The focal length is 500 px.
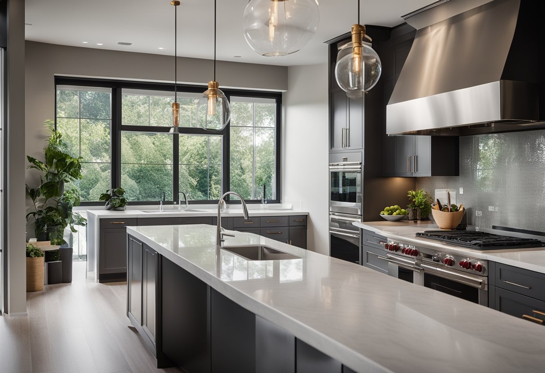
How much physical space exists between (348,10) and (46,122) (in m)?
3.79

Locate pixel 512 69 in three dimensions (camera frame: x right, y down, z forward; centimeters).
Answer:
(158, -77, 330)

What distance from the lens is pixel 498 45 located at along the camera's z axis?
3.39m

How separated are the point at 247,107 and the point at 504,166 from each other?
412 cm

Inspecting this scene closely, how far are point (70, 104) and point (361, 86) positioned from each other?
17.0 ft

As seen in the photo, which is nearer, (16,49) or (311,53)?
(16,49)

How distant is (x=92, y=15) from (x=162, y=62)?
1.79m

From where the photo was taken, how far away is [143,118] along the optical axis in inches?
268

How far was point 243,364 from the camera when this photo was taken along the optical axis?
2320 mm

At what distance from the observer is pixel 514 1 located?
11.3ft

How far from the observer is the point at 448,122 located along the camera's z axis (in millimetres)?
3637

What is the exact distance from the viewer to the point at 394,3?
172 inches

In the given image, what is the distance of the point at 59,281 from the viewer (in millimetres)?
5906

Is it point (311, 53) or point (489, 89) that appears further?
point (311, 53)

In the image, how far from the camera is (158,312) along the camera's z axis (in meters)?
3.42

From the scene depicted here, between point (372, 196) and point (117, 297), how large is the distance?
9.46 feet

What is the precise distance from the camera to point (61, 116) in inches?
252

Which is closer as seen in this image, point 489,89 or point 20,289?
point 489,89

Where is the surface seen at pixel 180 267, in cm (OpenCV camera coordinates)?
(-58, 51, 317)

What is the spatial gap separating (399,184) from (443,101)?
1784 millimetres

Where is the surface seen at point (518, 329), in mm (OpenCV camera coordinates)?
(748, 435, 1524)

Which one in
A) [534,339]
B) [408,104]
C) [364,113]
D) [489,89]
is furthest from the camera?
[364,113]

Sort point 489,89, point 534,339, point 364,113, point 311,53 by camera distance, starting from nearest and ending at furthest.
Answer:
point 534,339 → point 489,89 → point 364,113 → point 311,53
